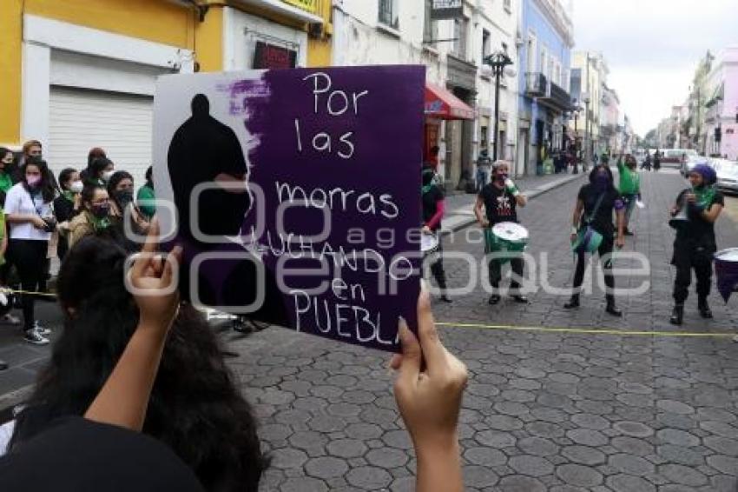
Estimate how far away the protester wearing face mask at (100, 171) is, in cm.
713.9
